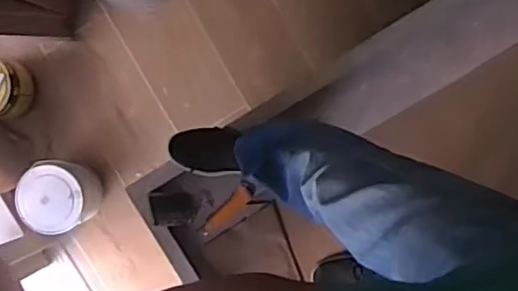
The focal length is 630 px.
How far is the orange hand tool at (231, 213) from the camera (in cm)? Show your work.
Opposite edges: (253, 185), (204, 237)
Physical size parallel to the image plane: about 15.4 cm
Size in pixels = sqrt((253 - 204)^2 + (237 - 185)^2) = 71 px
Depth = focal length * physical size / size in pixels = 630 * 15.4 / 71 = 136.6 cm
